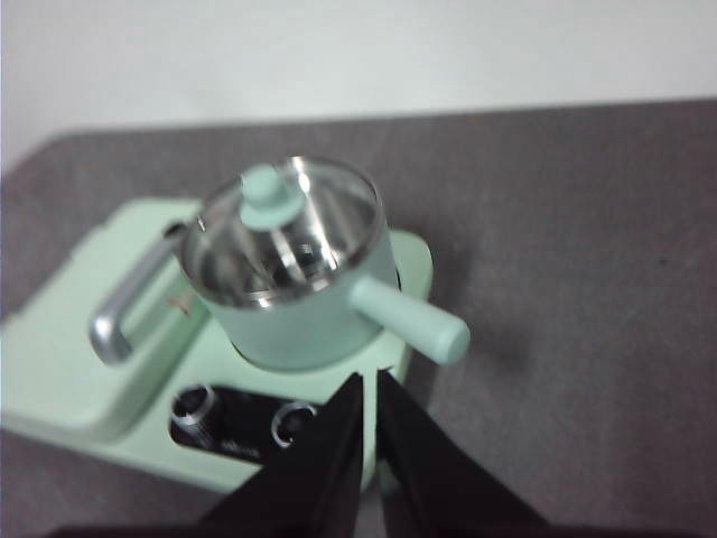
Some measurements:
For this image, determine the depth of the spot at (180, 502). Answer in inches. approximately 15.7 in
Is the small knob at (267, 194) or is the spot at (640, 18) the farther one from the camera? the spot at (640, 18)
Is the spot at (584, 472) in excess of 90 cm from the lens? no
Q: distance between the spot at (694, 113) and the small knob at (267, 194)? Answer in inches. approximately 21.8 in
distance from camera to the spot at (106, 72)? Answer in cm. approximately 86.4 cm
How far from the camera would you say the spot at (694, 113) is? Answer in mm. approximately 616 mm
